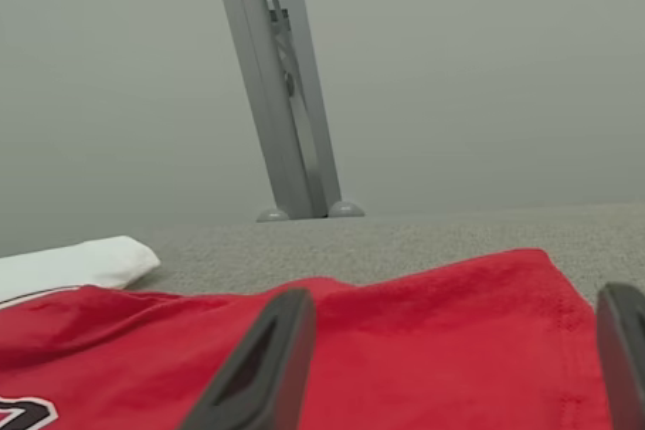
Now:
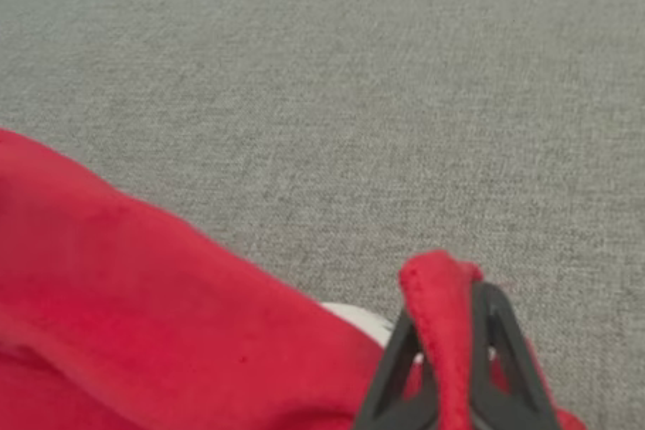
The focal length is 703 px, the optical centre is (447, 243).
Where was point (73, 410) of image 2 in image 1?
out of view
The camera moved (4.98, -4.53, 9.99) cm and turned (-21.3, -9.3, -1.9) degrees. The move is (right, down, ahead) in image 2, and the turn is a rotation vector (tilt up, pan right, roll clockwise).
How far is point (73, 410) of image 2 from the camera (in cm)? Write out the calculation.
Match in image 1: out of view, so can't triangulate
Depth: about 14.7 cm
